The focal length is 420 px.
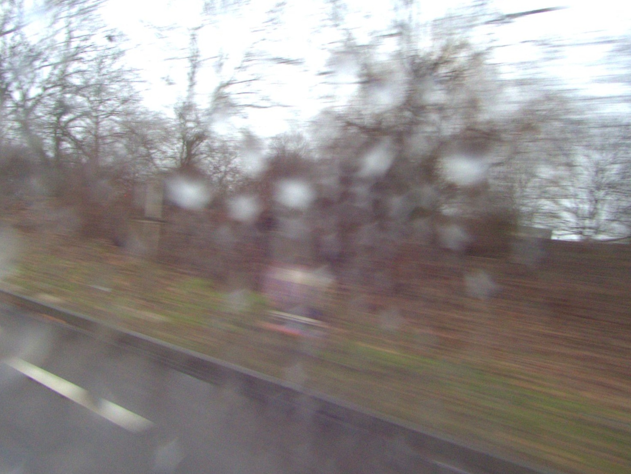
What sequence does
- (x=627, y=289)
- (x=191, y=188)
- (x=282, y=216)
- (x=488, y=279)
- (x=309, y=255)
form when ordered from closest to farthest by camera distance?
(x=627, y=289) < (x=488, y=279) < (x=309, y=255) < (x=282, y=216) < (x=191, y=188)

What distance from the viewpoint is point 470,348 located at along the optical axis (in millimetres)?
6580

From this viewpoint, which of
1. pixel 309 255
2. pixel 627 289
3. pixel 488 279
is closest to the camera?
pixel 627 289

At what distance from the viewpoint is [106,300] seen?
755 cm

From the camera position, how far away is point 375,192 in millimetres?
10823

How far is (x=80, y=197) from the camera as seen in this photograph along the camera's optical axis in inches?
591

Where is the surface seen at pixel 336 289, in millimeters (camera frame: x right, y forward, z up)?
(437, 8650, -1037)

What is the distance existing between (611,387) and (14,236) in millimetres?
16999

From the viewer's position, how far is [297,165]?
37.2ft

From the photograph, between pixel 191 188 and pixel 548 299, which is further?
pixel 191 188

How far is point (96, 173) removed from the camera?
16.9 metres

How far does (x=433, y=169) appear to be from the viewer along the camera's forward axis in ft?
32.7

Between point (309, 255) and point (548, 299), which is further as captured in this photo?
point (309, 255)

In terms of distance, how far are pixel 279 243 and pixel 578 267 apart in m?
6.77

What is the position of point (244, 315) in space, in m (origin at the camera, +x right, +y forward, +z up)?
(-1.31, 7.64, -1.39)

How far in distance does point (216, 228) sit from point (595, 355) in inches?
394

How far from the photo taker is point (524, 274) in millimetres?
8362

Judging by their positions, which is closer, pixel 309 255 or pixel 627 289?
pixel 627 289

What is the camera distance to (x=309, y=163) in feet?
38.3

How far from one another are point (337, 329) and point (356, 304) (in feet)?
3.26

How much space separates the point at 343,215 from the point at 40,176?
2143 cm

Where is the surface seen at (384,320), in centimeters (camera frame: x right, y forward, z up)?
(121, 745, -141)

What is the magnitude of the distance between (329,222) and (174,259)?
14.0 ft
